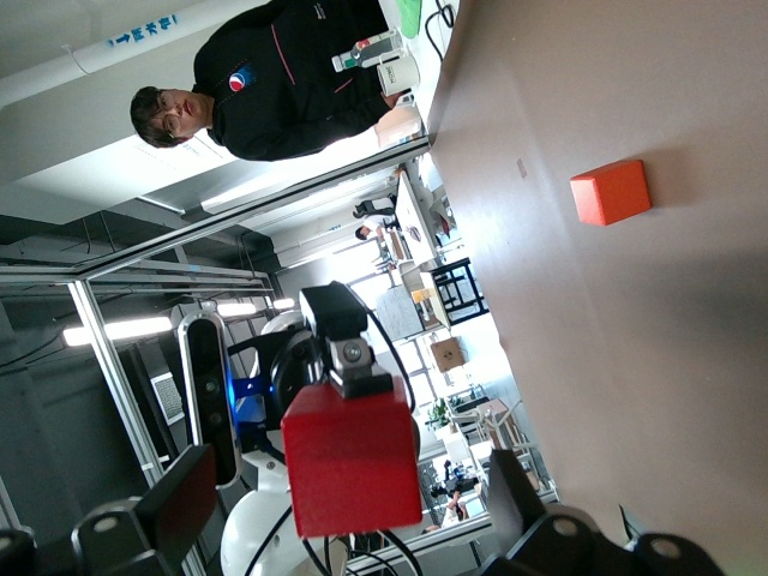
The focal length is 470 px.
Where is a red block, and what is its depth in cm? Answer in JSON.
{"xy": [609, 192], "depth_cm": 43.6}
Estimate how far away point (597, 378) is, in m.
0.751
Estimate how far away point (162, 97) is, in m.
1.549
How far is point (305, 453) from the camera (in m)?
0.167
